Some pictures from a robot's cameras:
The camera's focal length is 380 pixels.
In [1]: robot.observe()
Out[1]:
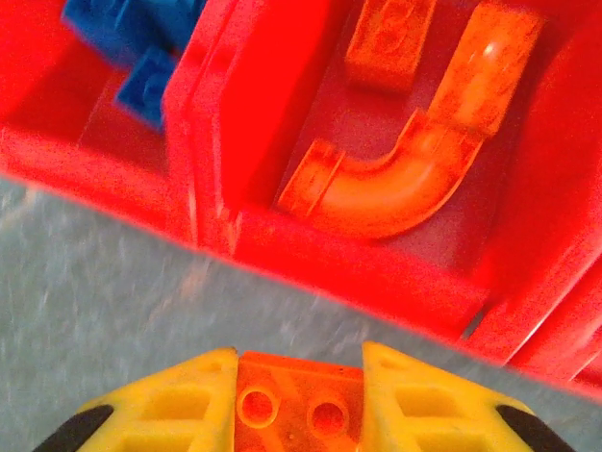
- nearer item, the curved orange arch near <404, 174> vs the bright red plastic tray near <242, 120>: the bright red plastic tray
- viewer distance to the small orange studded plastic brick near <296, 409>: 0.081 metres
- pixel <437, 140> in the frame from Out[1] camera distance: 0.160 metres
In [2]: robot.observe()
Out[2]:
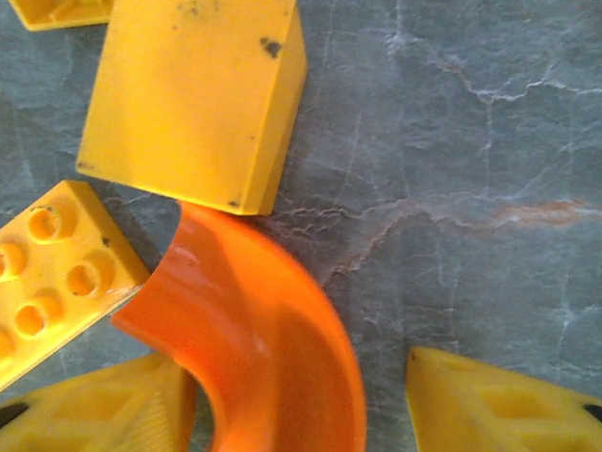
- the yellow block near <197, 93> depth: 0.065 metres
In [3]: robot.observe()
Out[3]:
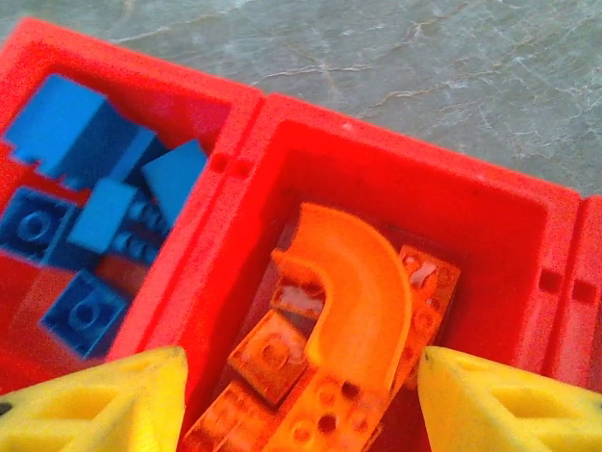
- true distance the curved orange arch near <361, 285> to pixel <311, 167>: 0.057 metres
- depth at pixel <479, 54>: 0.236 metres
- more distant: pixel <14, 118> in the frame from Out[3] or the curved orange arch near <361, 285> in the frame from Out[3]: pixel <14, 118> in the frame from Out[3]
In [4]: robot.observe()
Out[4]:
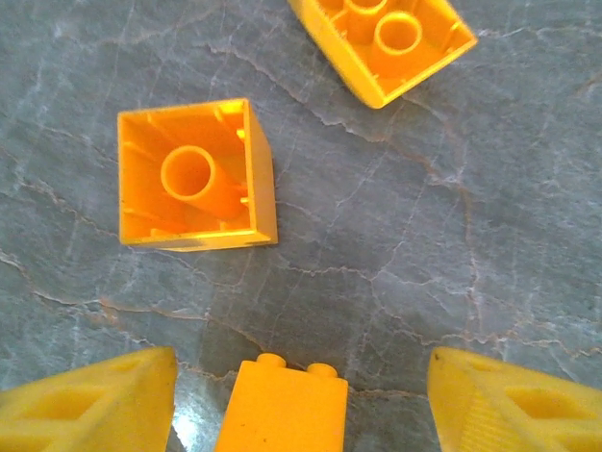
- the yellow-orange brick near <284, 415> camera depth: 0.099 metres
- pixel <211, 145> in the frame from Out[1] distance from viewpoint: 0.120 metres
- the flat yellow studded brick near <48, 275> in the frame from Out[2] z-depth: 0.089 metres
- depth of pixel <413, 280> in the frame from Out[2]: 0.093 metres
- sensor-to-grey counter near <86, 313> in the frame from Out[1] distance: 0.189 metres
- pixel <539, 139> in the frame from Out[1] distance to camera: 0.142 metres
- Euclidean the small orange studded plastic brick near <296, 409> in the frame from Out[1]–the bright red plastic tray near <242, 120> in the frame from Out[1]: 0.092 metres
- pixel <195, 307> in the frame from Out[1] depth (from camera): 0.181 metres
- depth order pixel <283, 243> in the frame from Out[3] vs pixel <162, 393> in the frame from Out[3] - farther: pixel <283, 243> in the frame from Out[3]
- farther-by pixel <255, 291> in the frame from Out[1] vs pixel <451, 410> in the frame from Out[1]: 0.110 metres
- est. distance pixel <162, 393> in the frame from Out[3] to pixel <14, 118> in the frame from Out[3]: 0.158 metres
